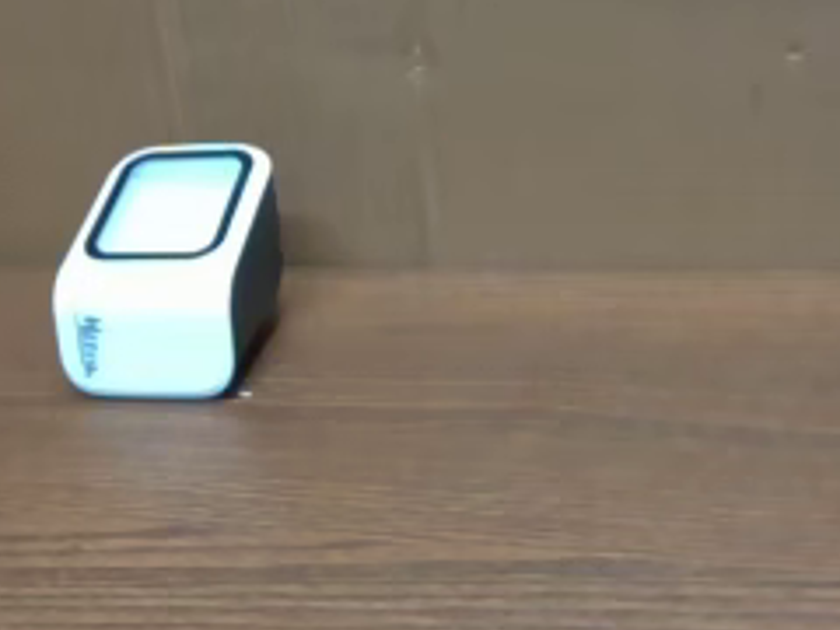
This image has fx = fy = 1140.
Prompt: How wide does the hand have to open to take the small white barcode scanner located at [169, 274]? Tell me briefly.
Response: About 10.7 centimeters, judging by the image.

